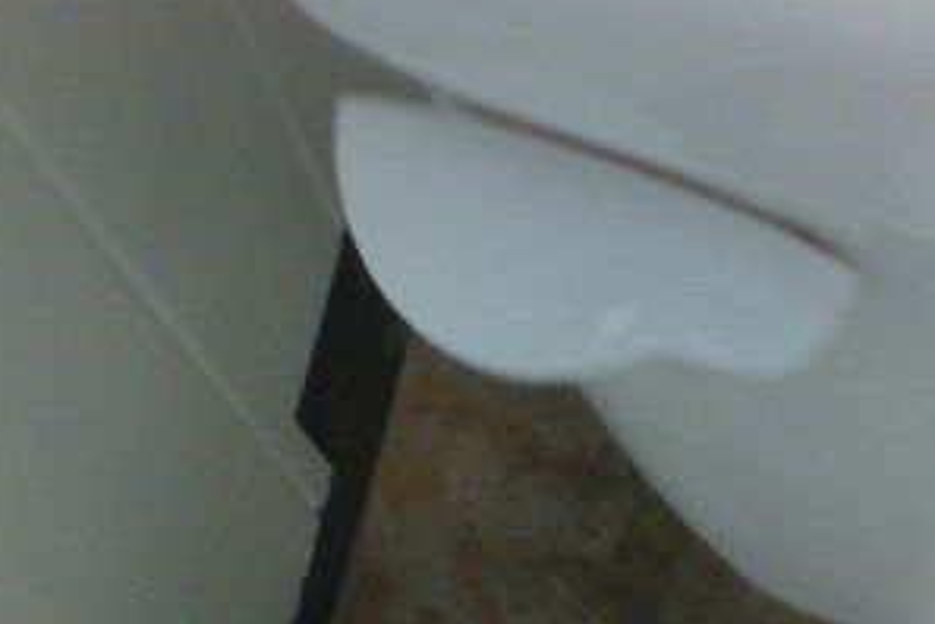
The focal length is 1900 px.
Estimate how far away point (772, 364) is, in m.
0.26
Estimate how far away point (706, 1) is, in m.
0.21
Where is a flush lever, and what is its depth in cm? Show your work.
Location: (587, 256)
Endpoints: (336, 191), (811, 359)
Size in the image = sqrt((811 - 336)^2 + (359 - 191)^2) = 504 px
True size ≈ 6.8 cm
Distance from the camera = focal length * true size / size in the image = 1900 * 6.8 / 504 = 25.6 cm
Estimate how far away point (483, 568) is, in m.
0.93
